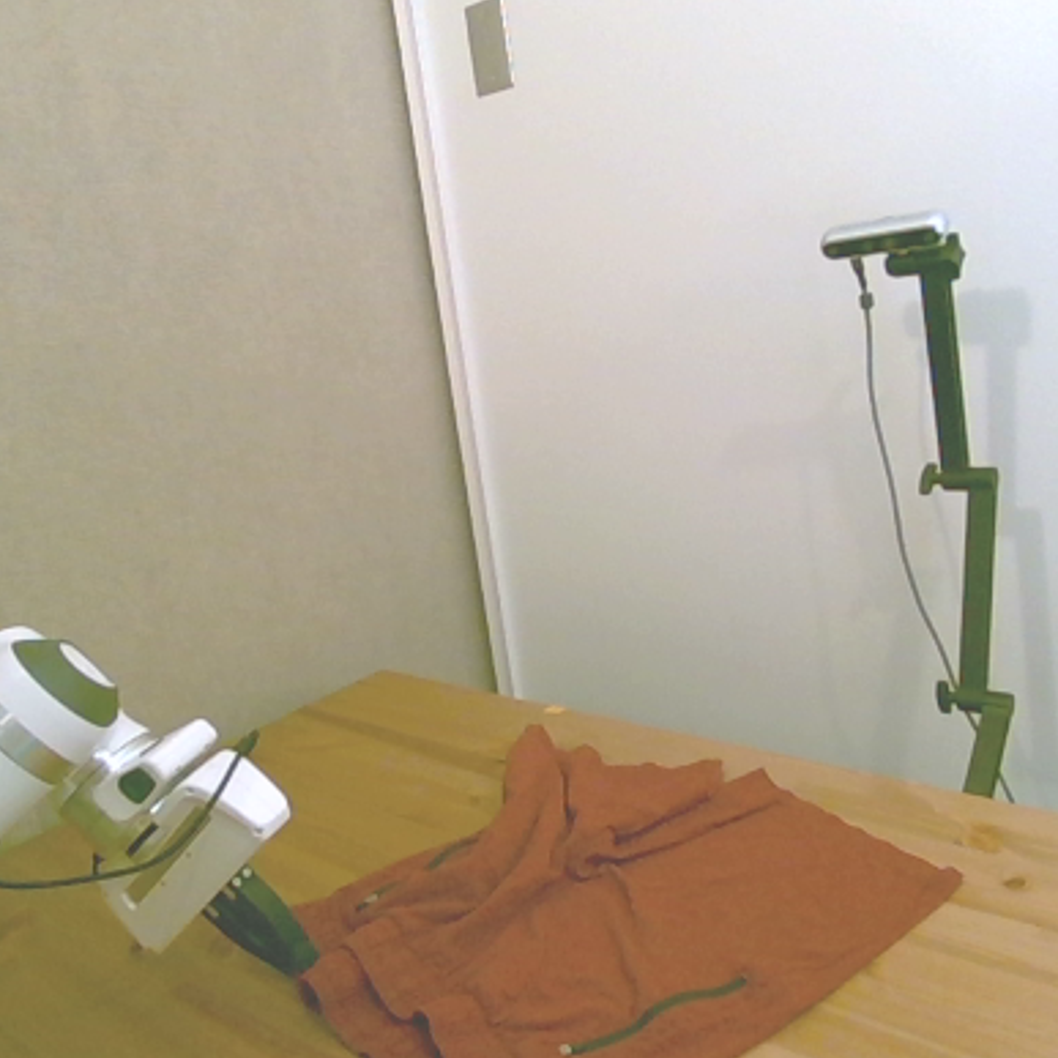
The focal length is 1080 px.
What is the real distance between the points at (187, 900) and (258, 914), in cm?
5.9
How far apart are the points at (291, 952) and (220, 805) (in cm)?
13.5
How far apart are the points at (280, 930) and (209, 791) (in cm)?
13.1
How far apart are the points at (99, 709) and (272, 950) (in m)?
0.231
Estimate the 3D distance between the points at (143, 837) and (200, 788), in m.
0.077
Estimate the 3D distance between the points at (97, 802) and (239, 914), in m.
0.134
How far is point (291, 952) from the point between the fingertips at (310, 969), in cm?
2.6
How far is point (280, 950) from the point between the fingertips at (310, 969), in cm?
3.0
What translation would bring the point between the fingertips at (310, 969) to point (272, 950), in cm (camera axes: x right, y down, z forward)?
-2.8, -1.6, -0.5
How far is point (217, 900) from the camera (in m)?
0.815
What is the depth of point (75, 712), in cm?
71.4
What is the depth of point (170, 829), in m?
0.798
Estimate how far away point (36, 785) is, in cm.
71.6
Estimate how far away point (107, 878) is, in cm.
84.2
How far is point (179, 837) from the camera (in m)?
0.798
